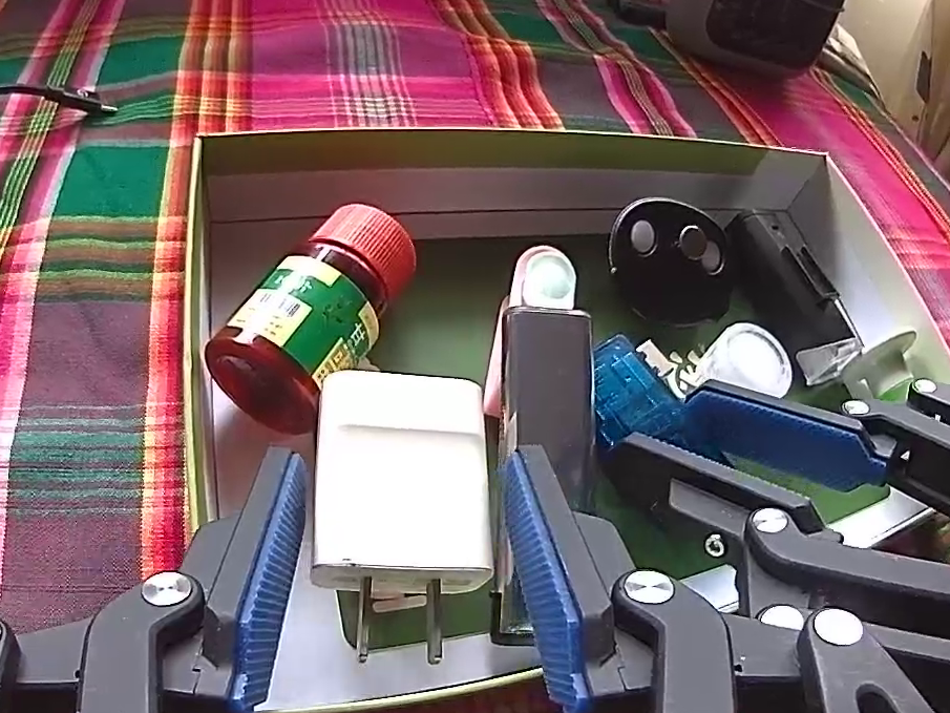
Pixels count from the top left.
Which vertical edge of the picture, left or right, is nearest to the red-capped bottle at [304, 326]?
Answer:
left
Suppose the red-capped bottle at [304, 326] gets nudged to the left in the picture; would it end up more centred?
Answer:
no
